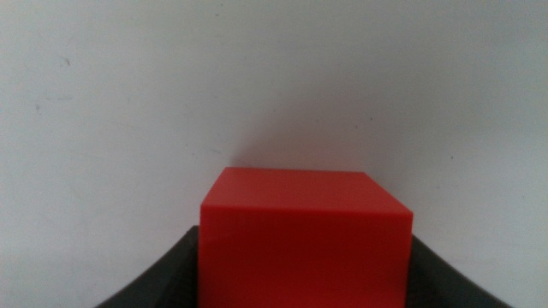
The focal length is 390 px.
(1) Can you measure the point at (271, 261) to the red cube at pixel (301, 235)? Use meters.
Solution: 0.010 m.
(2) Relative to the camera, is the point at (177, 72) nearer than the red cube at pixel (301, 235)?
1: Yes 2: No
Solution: 2
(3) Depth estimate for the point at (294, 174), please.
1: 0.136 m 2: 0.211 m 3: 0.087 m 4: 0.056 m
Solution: 1
